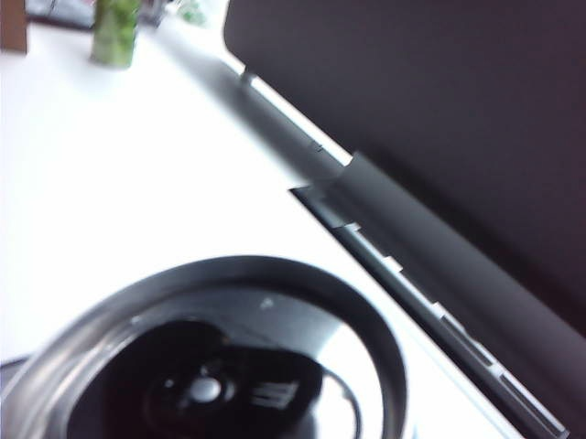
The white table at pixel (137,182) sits 417 millimetres from the camera.
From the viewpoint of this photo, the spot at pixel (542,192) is 384 millimetres away.
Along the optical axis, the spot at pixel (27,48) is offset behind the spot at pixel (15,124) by 129 millimetres.
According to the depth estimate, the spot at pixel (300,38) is 598 millimetres from the camera.
